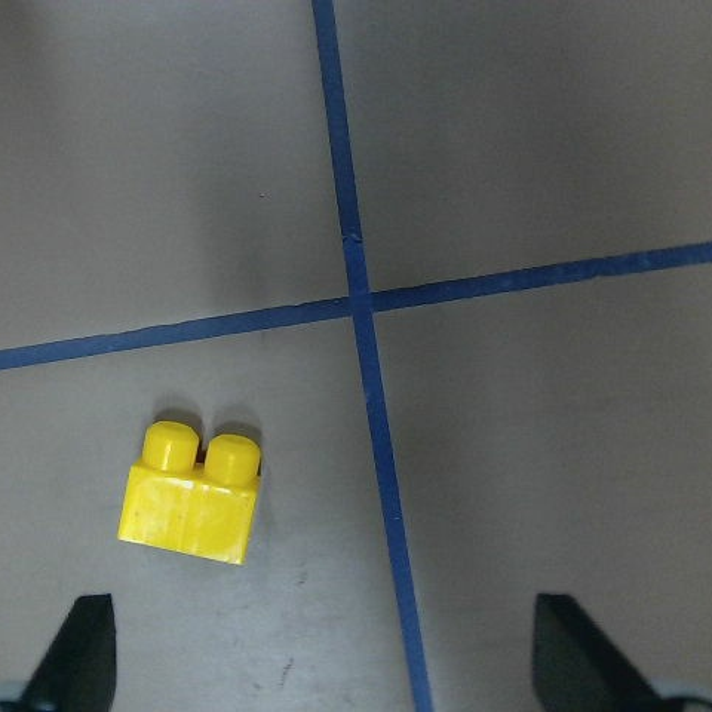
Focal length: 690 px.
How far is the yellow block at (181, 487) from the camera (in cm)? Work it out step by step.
Actual size ≈ 6.3 cm
Opposite edges: (128, 476), (255, 503)
Size in pixels = √((255 - 128)² + (503 - 476)²) = 130 px
Depth = focal length × actual size / size in pixels = 690 × 6.3 / 130 = 33.4 cm
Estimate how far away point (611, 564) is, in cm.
35.2
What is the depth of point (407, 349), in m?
0.342
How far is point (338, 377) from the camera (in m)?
0.345
